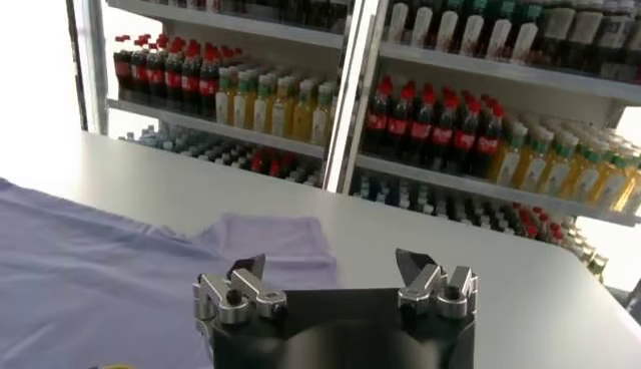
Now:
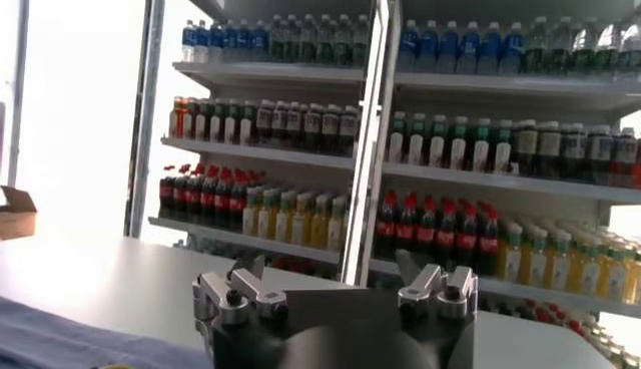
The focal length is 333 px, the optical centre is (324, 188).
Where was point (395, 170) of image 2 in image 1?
[392, 53]
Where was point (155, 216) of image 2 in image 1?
[115, 98]
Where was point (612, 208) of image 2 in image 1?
[626, 109]
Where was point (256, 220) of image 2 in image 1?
[232, 106]
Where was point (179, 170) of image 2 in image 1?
[136, 43]
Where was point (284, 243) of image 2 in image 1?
[264, 134]
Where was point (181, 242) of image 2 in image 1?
[152, 128]
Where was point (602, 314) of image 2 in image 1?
[582, 217]
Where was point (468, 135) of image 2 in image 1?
[488, 11]
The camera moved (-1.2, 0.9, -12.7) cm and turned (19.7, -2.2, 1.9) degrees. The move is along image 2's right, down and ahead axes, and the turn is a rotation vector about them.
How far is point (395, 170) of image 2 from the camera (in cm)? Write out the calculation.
Match in image 1: (392, 53)
Lens distortion: small
With the camera's turn undone = (392, 53) rotated by (-19.7, 2.2, -1.9) degrees = (398, 171)
Parallax in x = 398 - 395 = 3 px, too small to triangulate
Estimated depth ≈ 119.2 cm
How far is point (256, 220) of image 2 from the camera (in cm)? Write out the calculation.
Match in image 1: (232, 106)
Lens distortion: small
With the camera's turn undone = (232, 106) rotated by (-19.7, 2.2, -1.9) degrees = (247, 225)
Parallax in x = 247 - 256 = -9 px, too small to triangulate
Estimated depth ≈ 134.8 cm
